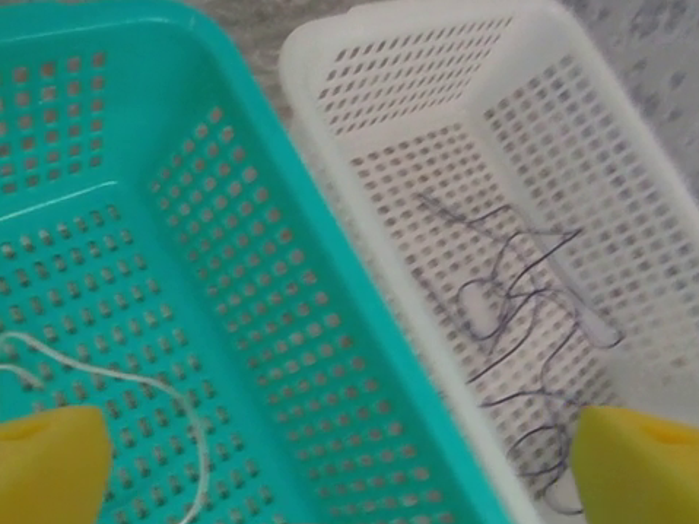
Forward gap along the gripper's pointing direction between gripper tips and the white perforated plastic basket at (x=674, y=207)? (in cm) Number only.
29.0
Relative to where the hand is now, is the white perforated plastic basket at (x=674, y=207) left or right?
right
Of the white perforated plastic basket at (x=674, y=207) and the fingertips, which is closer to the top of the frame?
the white perforated plastic basket at (x=674, y=207)
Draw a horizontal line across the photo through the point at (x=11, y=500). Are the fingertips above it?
yes
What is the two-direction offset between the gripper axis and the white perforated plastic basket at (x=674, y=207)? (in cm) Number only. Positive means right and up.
23.1, -8.7
